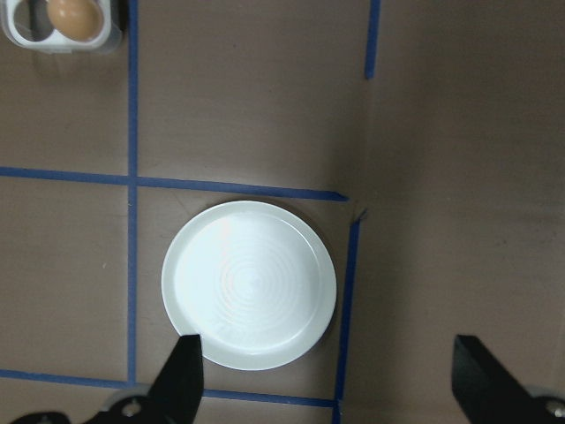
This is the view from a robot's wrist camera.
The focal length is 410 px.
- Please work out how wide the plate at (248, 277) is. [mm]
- ~184 mm
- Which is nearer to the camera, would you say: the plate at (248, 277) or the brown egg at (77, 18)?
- The brown egg
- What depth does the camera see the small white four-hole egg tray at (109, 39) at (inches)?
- ~15.2 in
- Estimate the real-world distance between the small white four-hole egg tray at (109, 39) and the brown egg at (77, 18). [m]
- ~0.034 m
